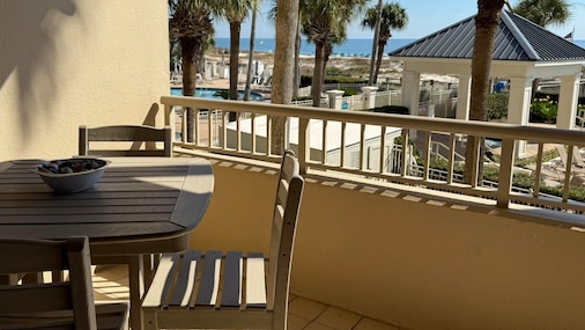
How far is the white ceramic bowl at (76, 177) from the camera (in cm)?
183.6
